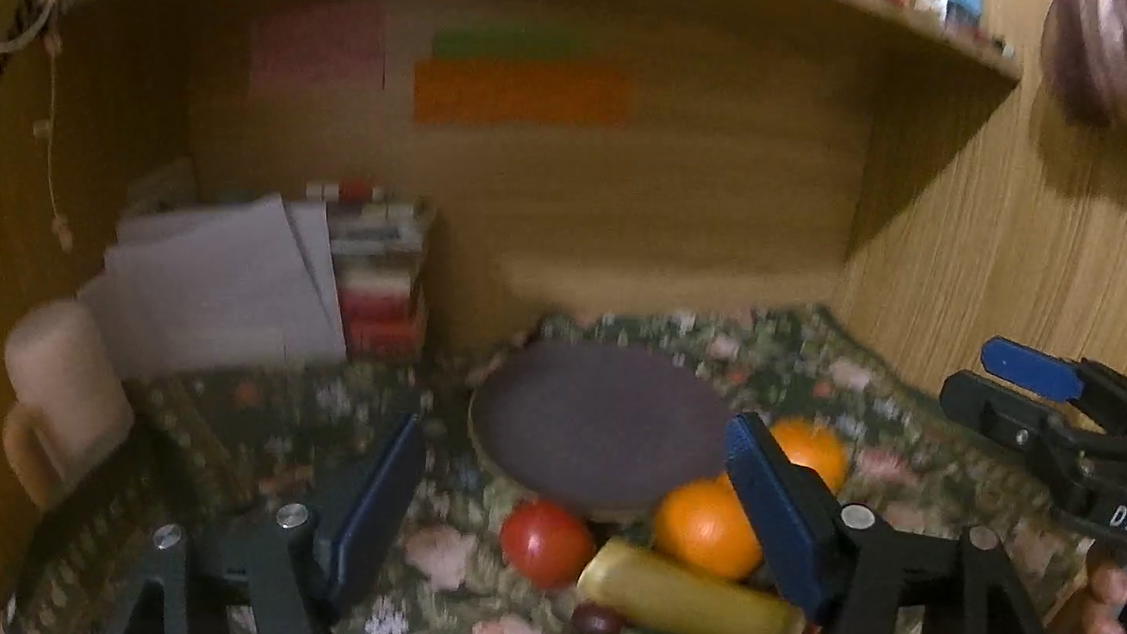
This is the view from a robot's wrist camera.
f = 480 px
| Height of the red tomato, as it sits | 3.5 cm |
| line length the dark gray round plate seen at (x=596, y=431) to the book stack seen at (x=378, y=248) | 21.7 cm |
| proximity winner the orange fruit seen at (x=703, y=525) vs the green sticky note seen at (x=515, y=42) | The orange fruit |
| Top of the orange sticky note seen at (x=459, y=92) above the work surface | 25.2 cm |
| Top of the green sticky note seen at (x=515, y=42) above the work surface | 29.1 cm |
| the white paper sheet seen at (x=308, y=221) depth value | 32.1 cm |
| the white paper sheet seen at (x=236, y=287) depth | 29.9 cm |
